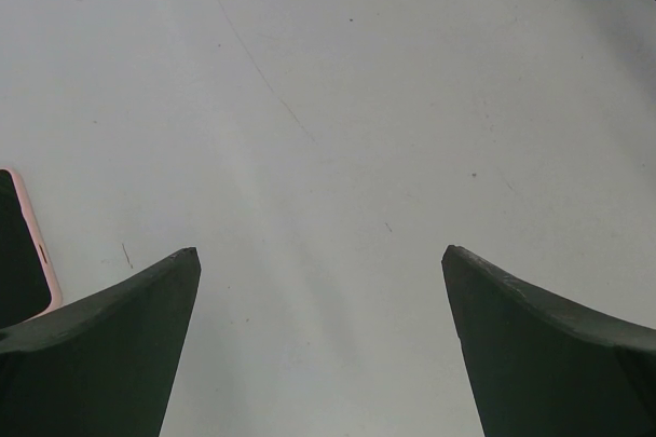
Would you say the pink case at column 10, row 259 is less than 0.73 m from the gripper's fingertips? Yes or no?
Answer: Yes
